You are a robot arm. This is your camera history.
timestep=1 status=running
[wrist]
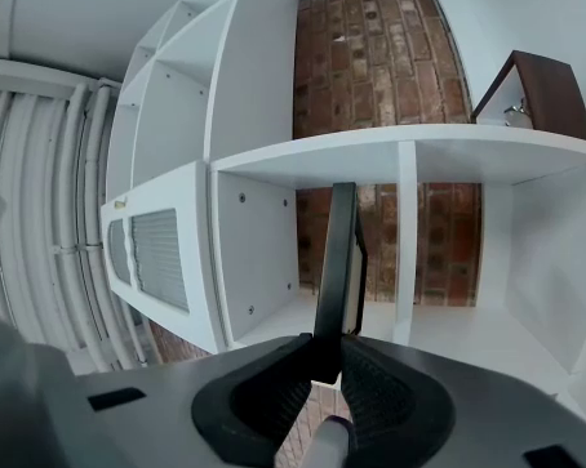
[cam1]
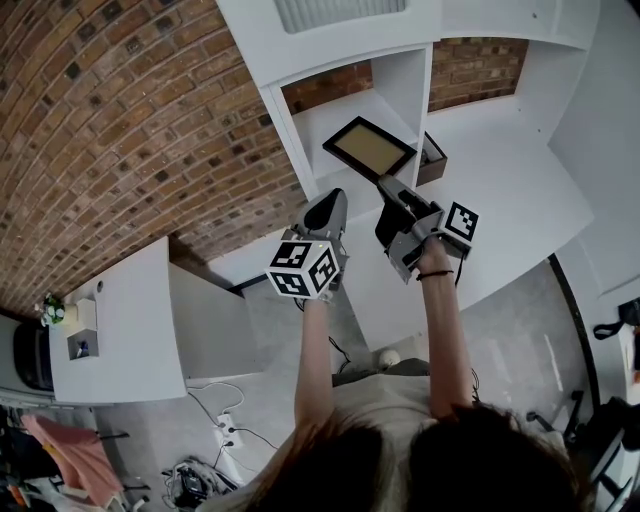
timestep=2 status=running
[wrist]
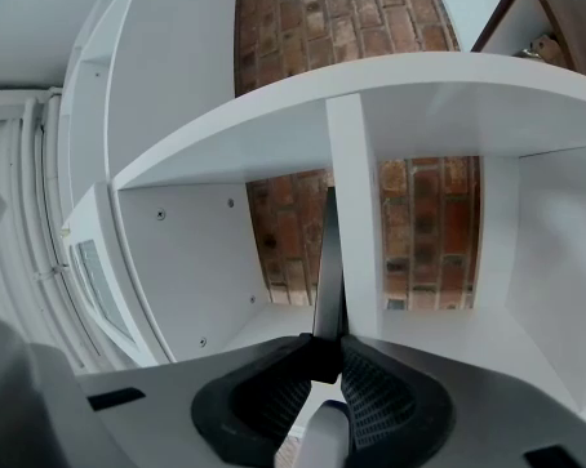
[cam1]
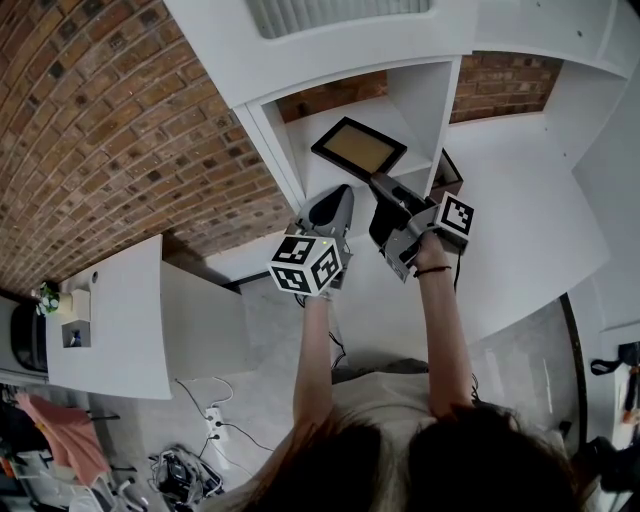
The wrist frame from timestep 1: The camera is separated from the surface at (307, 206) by 0.527 meters.
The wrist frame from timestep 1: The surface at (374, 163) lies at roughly 0.222 meters from the camera.
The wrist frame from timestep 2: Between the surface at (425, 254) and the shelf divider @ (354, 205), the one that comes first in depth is the shelf divider @ (354, 205).
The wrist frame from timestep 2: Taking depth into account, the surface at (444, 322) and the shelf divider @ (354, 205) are 0.304 meters apart.
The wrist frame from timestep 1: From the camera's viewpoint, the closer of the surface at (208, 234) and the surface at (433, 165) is the surface at (433, 165).
